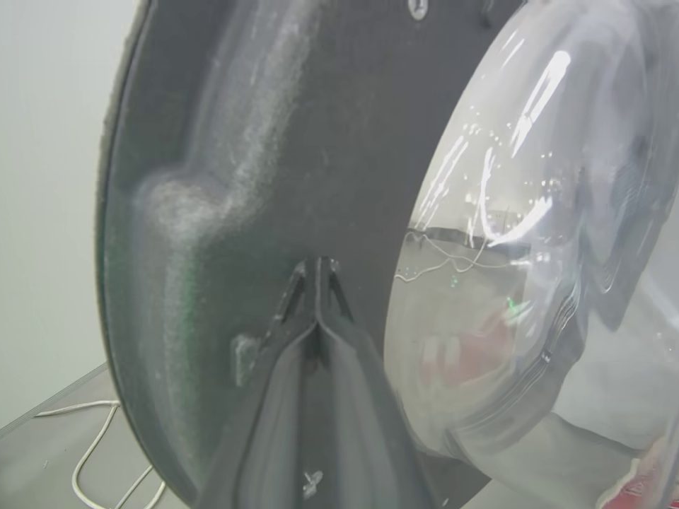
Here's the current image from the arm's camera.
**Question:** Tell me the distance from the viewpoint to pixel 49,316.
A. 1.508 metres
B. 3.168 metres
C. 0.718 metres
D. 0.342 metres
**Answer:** C

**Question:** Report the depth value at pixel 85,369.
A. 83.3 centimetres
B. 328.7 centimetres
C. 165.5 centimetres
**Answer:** A

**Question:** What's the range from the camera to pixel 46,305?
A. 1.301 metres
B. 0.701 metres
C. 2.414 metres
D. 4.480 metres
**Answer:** B

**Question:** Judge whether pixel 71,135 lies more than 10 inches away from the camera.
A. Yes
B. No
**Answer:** A

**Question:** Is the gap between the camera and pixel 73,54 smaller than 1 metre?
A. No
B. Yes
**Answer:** B

